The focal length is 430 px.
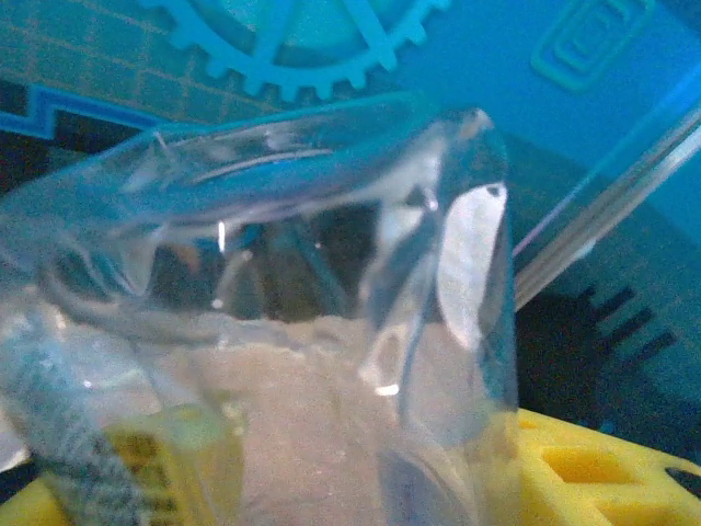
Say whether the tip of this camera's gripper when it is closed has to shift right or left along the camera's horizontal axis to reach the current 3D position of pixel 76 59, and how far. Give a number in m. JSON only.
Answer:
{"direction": "left", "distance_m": 0.222}

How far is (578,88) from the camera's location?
0.521 meters

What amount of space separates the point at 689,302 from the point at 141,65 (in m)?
0.746

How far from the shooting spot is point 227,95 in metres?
0.398

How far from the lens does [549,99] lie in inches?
20.47

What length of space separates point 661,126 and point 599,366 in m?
0.385

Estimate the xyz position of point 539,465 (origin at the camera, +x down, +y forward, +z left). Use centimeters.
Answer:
(3.0, 6.3, -2.8)

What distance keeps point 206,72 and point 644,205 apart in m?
0.668

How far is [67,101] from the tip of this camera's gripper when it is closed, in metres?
0.398

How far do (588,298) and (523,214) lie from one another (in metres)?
0.201

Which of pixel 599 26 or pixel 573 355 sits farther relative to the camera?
pixel 573 355

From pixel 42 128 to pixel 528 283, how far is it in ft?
2.502

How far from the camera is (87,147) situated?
15.43 inches

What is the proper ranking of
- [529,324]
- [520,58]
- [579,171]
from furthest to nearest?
[529,324] > [579,171] > [520,58]

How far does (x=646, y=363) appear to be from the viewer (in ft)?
2.119

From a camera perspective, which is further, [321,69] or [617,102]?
[617,102]

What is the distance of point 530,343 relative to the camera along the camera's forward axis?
2.660ft

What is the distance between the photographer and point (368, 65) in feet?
1.375

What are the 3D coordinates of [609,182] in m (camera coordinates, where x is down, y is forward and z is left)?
(-0.130, 0.687, -0.421)

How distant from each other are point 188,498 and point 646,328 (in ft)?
2.500

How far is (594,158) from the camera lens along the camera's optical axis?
632mm

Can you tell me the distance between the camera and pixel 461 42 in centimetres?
43.1

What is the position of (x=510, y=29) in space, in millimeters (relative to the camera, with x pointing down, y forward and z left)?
(-242, 437, -166)

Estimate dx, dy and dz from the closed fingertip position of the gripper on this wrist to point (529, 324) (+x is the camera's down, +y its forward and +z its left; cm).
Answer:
(8.6, 72.4, -34.3)

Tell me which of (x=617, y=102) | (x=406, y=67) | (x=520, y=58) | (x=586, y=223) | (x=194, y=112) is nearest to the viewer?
(x=194, y=112)

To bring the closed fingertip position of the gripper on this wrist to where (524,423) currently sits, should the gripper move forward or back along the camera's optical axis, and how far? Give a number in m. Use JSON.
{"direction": "back", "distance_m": 0.017}

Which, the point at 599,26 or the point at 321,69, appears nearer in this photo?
the point at 321,69
